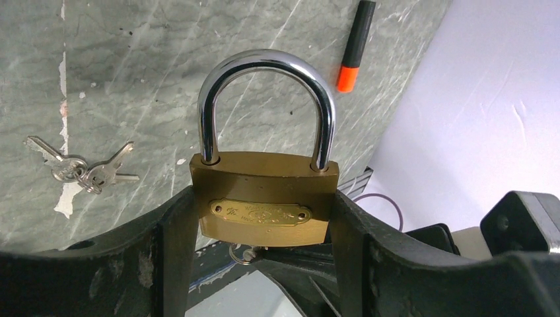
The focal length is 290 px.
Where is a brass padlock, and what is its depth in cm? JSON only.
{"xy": [265, 191], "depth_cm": 12.7}
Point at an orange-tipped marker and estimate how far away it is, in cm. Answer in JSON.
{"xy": [349, 59], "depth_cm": 34.4}
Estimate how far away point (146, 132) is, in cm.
20.9
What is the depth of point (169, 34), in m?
0.184
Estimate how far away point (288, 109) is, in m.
0.325
